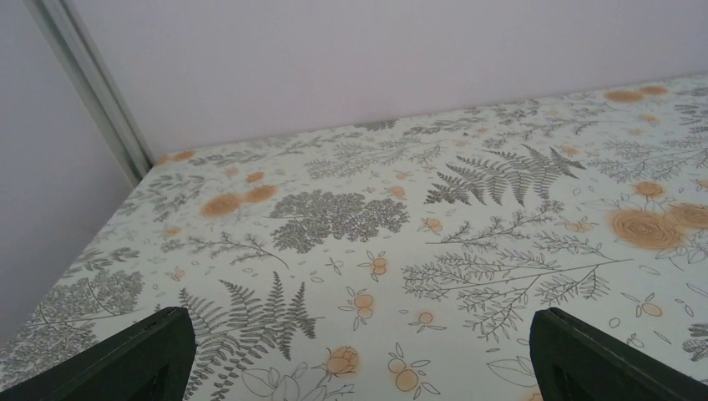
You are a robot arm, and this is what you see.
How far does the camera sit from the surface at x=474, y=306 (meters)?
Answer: 0.23 meters
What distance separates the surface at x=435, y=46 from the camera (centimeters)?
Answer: 44 centimeters
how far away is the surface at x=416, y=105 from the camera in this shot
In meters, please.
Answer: 0.48 meters
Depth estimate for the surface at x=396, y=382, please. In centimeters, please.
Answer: 20 centimeters
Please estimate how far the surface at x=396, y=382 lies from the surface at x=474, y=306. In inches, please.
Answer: 3 inches
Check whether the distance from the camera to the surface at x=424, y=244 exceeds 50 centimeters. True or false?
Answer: false
